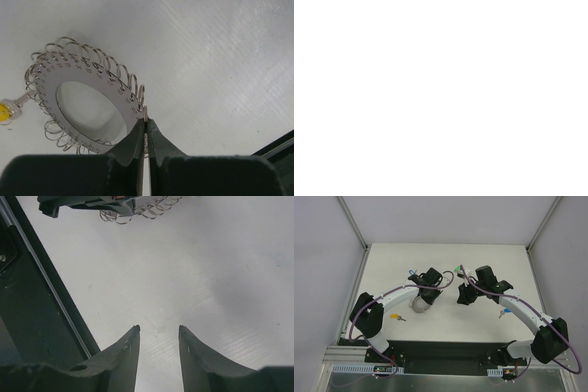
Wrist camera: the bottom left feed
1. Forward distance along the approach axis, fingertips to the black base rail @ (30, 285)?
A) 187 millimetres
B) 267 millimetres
A
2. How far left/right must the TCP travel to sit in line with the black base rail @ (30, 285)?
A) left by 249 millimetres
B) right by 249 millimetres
A
